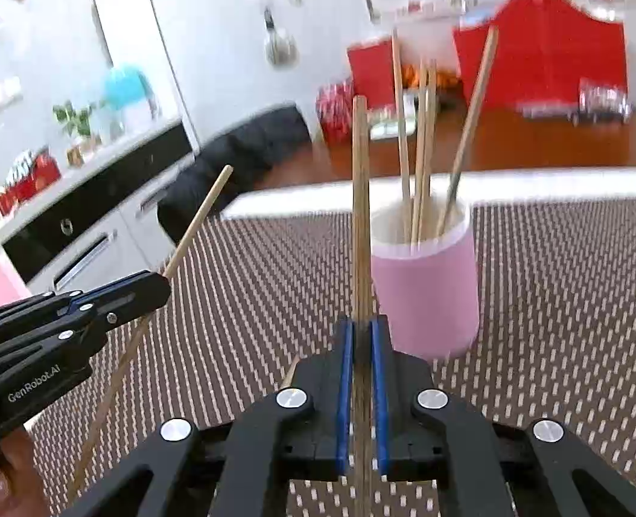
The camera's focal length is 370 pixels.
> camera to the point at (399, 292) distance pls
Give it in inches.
10.0 inches.
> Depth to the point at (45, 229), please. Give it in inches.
36.3 inches.
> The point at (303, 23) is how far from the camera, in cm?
98.4 centimetres.
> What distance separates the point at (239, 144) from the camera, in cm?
83.0 centimetres.
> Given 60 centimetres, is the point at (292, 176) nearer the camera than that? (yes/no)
No.
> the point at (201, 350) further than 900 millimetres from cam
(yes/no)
No.
